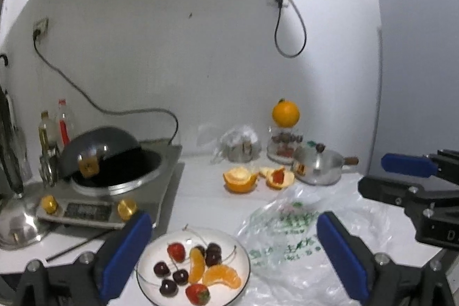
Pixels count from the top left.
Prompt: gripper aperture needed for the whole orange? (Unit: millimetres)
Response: 91 mm

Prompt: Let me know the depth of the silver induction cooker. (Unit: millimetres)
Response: 370 mm

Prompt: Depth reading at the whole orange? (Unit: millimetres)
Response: 679 mm

